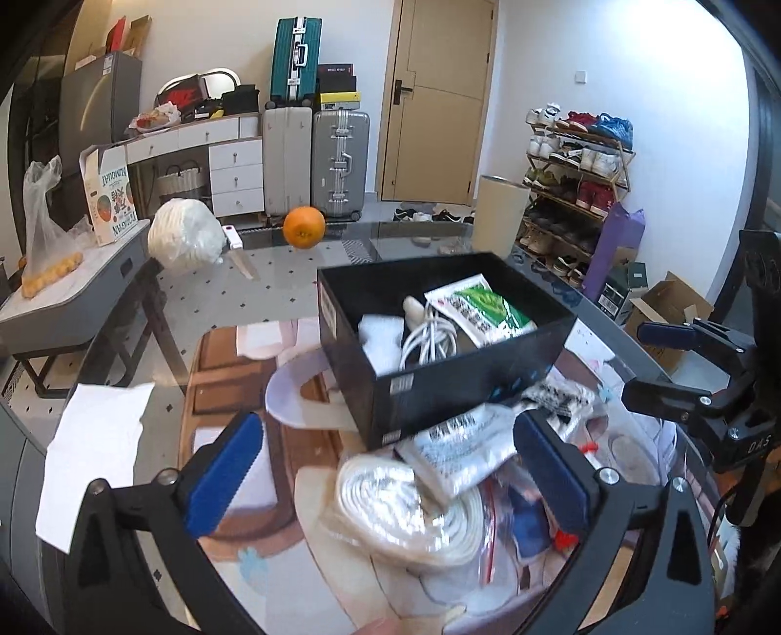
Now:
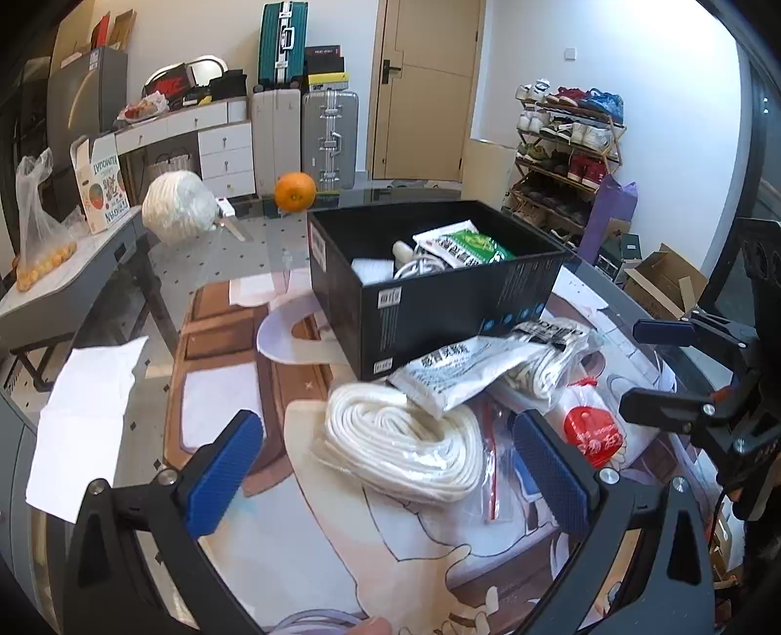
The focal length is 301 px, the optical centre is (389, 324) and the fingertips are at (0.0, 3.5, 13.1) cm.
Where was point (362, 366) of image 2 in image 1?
[372, 438]
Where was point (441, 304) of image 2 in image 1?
[451, 381]
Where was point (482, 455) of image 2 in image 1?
[482, 524]
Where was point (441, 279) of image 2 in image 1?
[452, 363]
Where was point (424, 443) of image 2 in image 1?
[429, 516]
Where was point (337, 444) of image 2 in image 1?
[346, 516]
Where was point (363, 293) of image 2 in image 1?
[375, 382]
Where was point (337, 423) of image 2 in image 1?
[346, 496]
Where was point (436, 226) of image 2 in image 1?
[448, 282]
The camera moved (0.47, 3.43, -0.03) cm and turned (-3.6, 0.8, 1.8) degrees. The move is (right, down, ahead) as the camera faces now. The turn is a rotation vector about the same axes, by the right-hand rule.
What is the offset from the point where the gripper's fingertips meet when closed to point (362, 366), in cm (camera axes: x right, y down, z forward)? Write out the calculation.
Same point in image 1: (372, 438)
Lens distortion: too large to triangulate
Estimated depth ~ 17.8 cm
Right of the camera = (x - centre x) * depth / focal length = (362 - 389) * 17.8 / 301 = -1.6 cm
Down from the camera = (y - centre y) * depth / focal length = (366 - 324) * 17.8 / 301 = 2.5 cm
From the fingertips = (right, down, depth) - fingertips = (-1.6, 2.5, 17.8) - (0.0, 3.5, 13.1) = (-1.6, -1.0, 4.7) cm
Would closing now pinch that exact spot? no
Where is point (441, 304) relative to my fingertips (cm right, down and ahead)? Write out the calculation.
Same point in image 1: (451, 381)
Lens distortion: small
Corrected for the turn = (451, 381) rotated by (3.6, -0.8, -1.8) degrees = (447, 360)
Shift in y = 360 - 304 = 56 px
Pixels from centre = 360 - 324 = 36 px
Depth = (focal length * move down - pixels from centre * move ahead) / shift = (301 * 3.43 - 36 * (-0.03)) / 56 = (1032.43 - (-1.08)) / 56 = 1033.51 / 56 = 18.5 cm
Right of the camera = (x - centre x) * depth / focal length = (441 - 389) * 18.5 / 301 = 3.2 cm
Down from the camera = (y - centre y) * depth / focal length = (304 - 324) * 18.5 / 301 = -1.2 cm
From the fingertips = (right, down, depth) - fingertips = (3.2, -1.2, 18.5) - (0.0, 3.5, 13.1) = (3.2, -4.7, 5.4) cm
Would closing now pinch that exact spot? no
